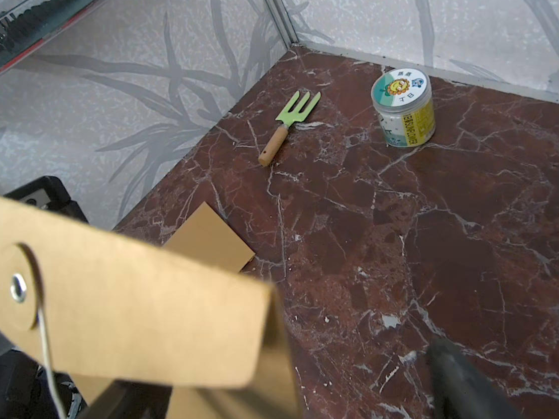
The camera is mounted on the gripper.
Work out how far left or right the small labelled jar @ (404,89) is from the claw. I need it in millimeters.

For the small labelled jar @ (404,89): 150 mm right.

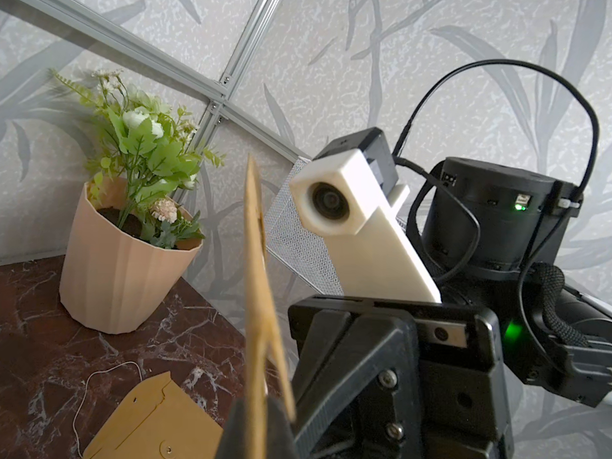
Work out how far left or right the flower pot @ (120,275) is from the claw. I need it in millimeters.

For the flower pot @ (120,275): 197 mm left.

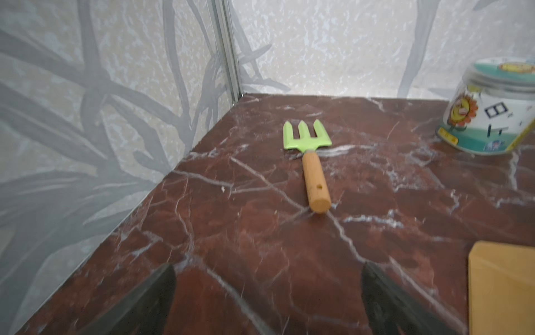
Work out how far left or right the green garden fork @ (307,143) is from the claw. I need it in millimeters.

For the green garden fork @ (307,143): 61 mm right.

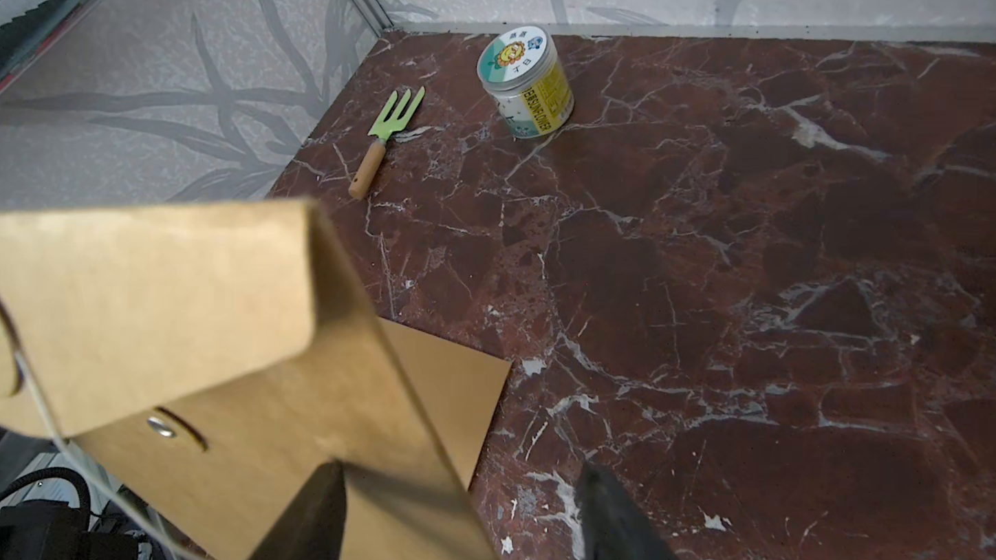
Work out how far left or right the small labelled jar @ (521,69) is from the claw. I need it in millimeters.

For the small labelled jar @ (521,69): 61 mm right.

